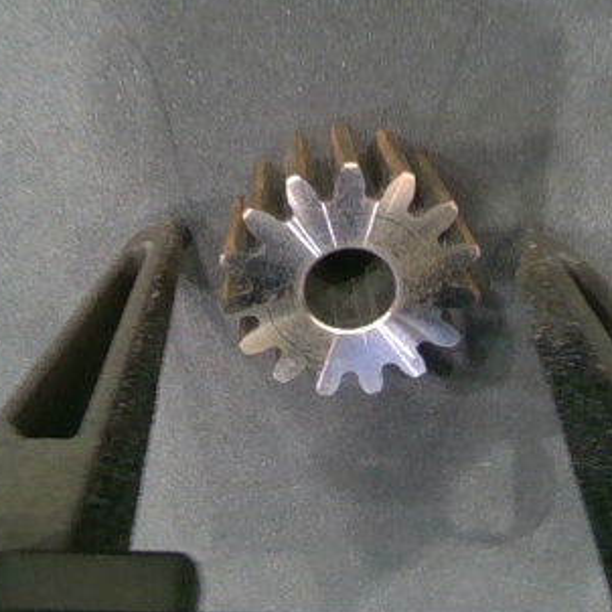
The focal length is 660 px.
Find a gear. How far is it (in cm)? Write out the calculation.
Pixel: (309, 276)
Endpoints: (221, 260), (473, 260)
Size in pixels = 473 - 221 = 252 px
True size: about 4.2 cm
Depth = focal length * true size / size in pixels = 660 * 4.2 / 252 = 11.0 cm
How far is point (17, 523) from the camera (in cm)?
6.6
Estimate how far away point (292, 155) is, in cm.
11.7
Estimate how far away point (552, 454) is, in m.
0.157
